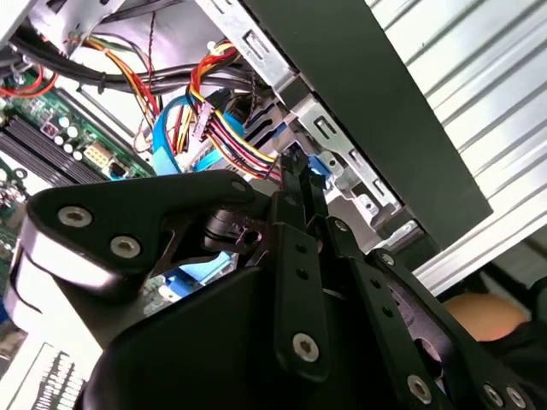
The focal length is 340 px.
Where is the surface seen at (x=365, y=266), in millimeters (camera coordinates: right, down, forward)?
(28, 19, 100)

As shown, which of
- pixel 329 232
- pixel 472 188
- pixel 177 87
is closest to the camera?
pixel 329 232

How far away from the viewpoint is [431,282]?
45.9cm

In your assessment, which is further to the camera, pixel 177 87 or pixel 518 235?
pixel 518 235

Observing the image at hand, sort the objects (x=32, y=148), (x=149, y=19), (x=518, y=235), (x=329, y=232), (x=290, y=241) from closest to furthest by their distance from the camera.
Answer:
(x=290, y=241), (x=329, y=232), (x=149, y=19), (x=32, y=148), (x=518, y=235)

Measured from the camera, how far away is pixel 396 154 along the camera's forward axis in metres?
0.16

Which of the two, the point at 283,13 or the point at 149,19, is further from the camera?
the point at 149,19

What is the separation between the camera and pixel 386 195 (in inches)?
7.09

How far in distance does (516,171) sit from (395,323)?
406 millimetres

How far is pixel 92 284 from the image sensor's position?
0.07 metres

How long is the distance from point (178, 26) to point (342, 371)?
28.6 centimetres

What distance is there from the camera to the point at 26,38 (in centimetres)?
18.5

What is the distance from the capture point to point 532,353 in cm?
53.4

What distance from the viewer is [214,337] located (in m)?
0.07

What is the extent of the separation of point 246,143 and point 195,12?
0.574ft

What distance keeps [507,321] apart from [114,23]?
673 millimetres

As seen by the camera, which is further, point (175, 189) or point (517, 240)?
point (517, 240)

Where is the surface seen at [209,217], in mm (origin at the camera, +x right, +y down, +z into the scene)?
(-19, 4, 106)

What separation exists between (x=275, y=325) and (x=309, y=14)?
0.12 metres

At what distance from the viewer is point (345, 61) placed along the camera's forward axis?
0.462ft

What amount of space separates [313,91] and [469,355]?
0.374 feet

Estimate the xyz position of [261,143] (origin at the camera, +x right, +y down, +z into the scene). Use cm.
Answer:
(-0.7, -3.9, 21.7)

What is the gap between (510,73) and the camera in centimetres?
33.4
